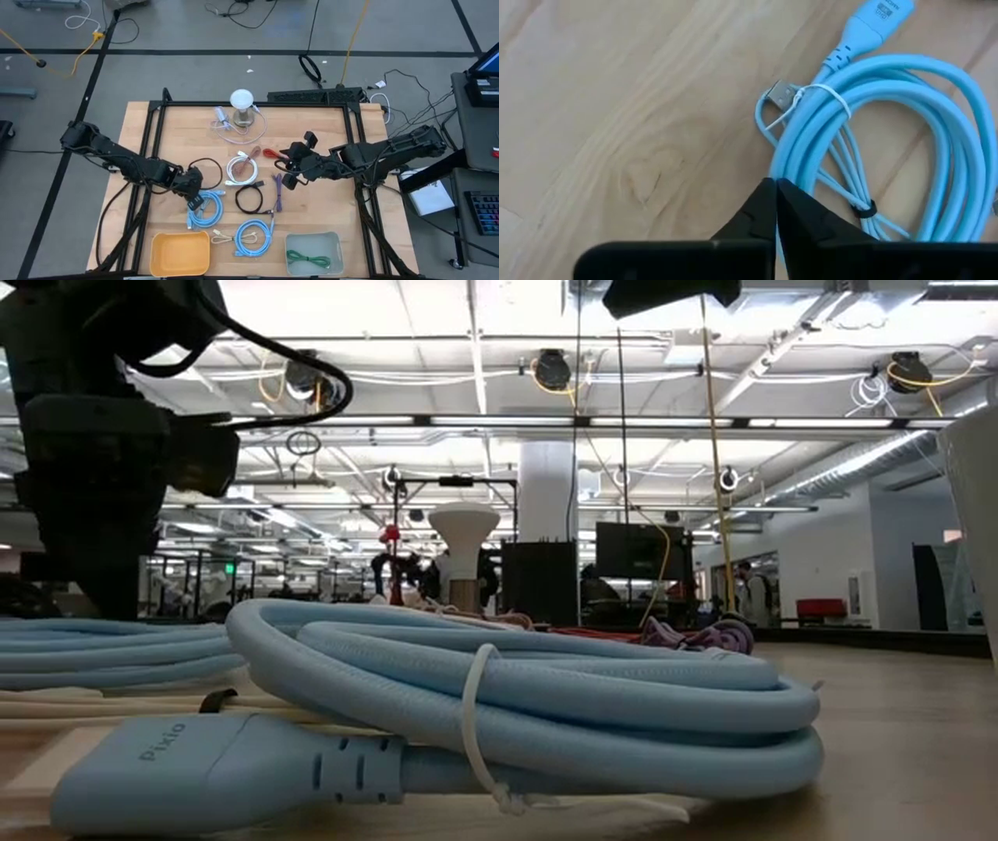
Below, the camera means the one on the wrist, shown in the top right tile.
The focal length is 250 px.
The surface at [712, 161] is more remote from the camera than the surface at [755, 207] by 0.049 m.
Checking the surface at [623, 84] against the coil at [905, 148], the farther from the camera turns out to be the coil at [905, 148].
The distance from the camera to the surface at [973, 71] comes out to 0.155 m.
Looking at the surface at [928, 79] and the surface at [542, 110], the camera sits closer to the surface at [542, 110].
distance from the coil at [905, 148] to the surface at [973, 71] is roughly 0.071 m
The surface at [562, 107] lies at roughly 0.110 m from the camera.
